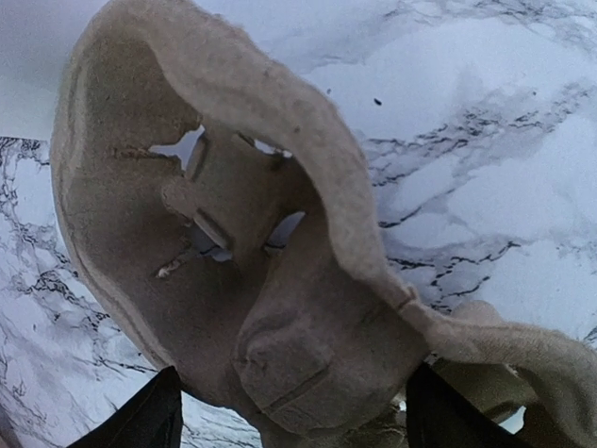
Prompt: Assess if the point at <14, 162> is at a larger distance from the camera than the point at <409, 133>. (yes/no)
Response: Yes

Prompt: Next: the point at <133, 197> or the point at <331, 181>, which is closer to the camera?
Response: The point at <331, 181>

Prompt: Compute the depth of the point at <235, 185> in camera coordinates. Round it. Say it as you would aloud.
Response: Eleven centimetres

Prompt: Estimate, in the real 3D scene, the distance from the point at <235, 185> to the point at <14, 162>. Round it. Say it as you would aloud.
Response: Eighteen centimetres

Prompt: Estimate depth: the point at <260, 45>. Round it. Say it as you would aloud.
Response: Twelve centimetres

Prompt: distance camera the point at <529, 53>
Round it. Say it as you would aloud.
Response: Ten centimetres

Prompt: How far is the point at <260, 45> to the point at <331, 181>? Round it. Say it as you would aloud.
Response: Nine centimetres

